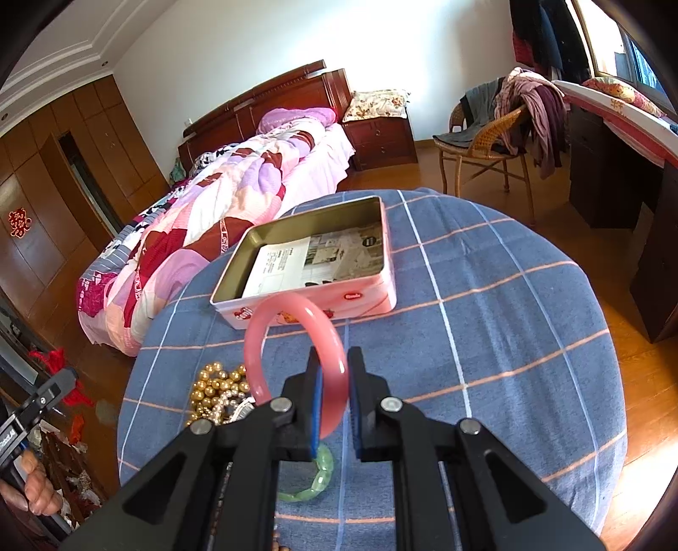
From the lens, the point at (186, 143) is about 2300 millimetres away.
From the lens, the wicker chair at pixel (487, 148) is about 801 millimetres away.
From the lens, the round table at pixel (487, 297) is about 206 millimetres away.
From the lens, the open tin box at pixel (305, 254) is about 347 millimetres away.
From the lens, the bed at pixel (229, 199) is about 850 millimetres away.
